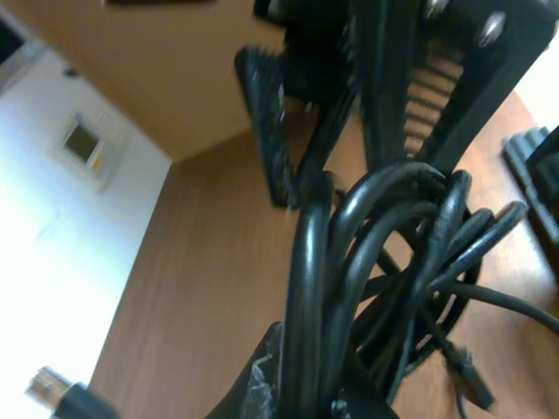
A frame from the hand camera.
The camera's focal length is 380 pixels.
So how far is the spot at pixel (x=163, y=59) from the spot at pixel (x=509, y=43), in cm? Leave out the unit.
86.5
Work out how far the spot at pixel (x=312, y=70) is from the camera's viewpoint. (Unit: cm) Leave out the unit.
18.5
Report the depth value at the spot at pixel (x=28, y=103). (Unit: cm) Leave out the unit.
76.2
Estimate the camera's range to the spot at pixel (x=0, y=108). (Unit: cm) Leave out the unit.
71.3
